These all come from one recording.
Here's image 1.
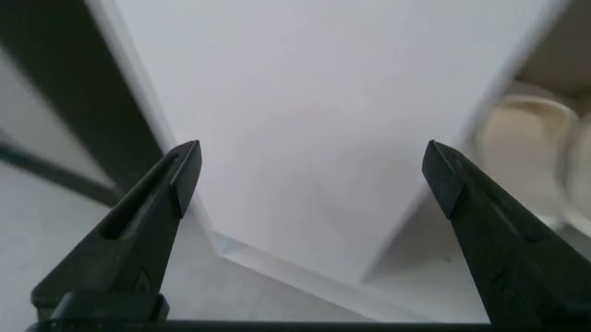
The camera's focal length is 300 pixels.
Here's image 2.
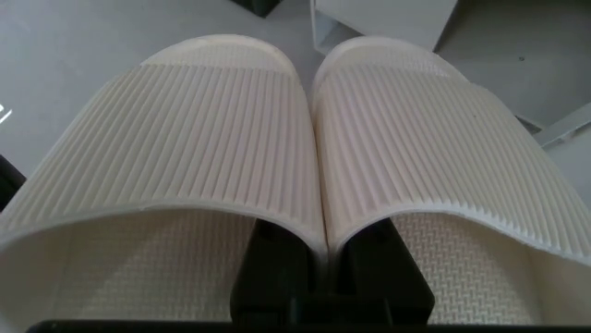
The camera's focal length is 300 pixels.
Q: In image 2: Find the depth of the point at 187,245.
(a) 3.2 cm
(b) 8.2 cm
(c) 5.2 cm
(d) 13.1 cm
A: d
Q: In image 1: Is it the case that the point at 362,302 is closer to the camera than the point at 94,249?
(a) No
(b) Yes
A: a
